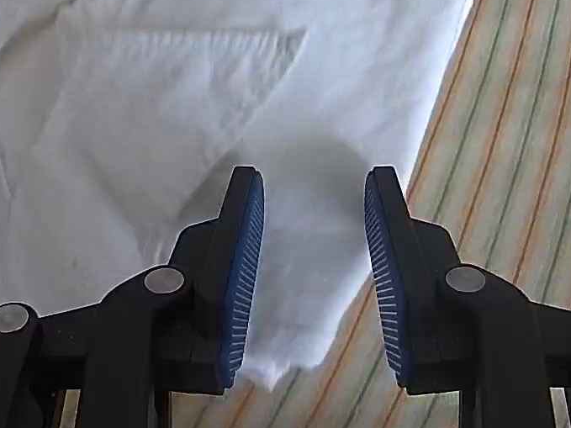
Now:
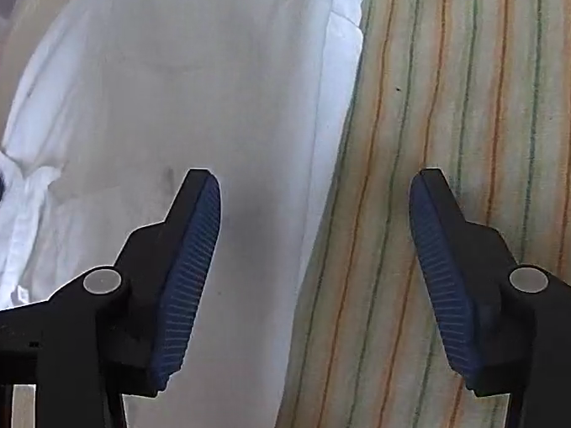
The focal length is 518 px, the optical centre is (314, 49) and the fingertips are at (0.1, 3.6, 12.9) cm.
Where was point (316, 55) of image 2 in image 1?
[461, 4]
